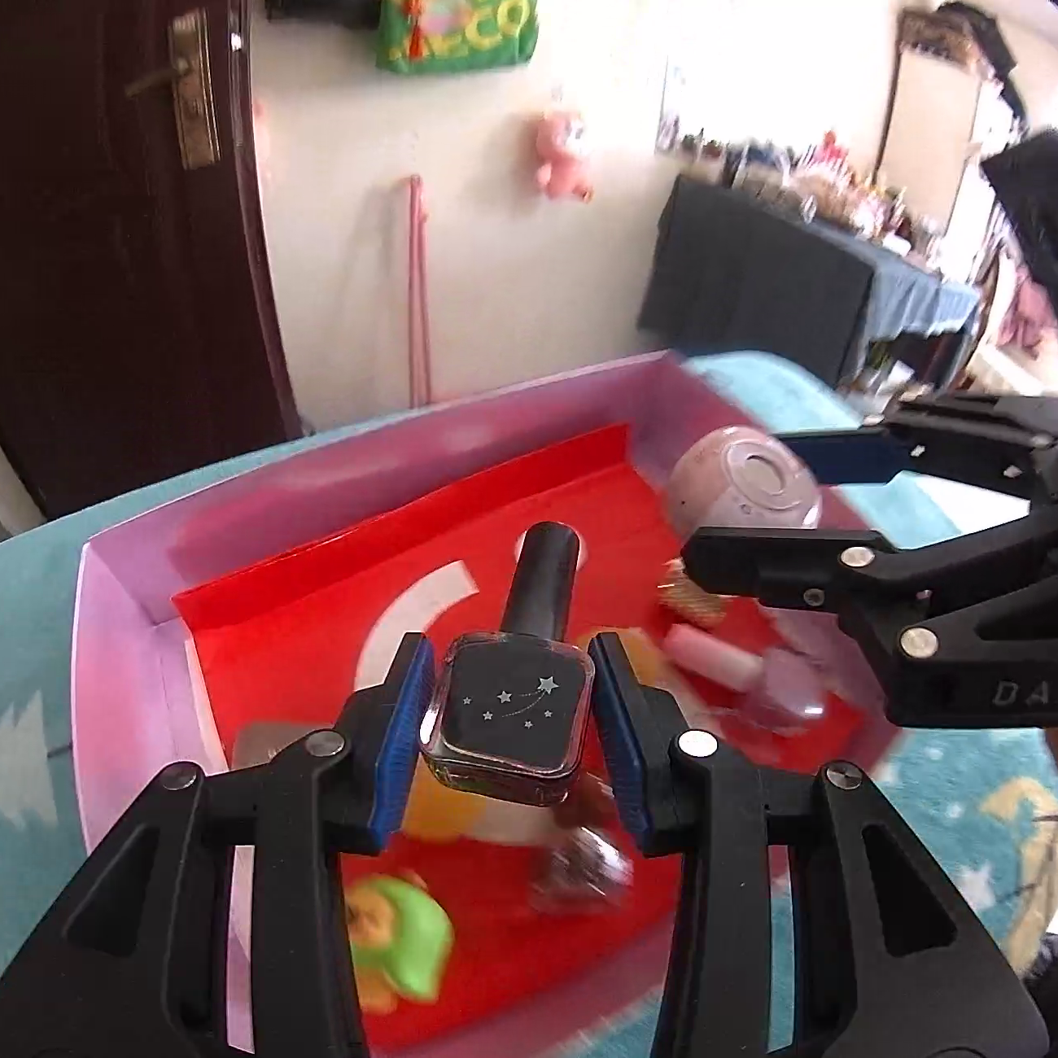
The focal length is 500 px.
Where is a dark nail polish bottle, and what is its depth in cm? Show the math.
Location: (509, 706)
Edge pixels: (449, 648), (592, 672)
Span in pixels = sqrt((592 - 449)^2 + (672 - 648)^2) = 145 px
Physical span ≈ 3.1 cm
Distance = focal length * physical span / span in pixels = 500 * 3.1 / 145 = 10.7 cm
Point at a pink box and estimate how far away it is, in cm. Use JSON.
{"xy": [134, 703], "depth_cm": 15.0}
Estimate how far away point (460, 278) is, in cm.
112.9
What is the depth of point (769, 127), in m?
1.085
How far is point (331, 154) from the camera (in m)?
0.783
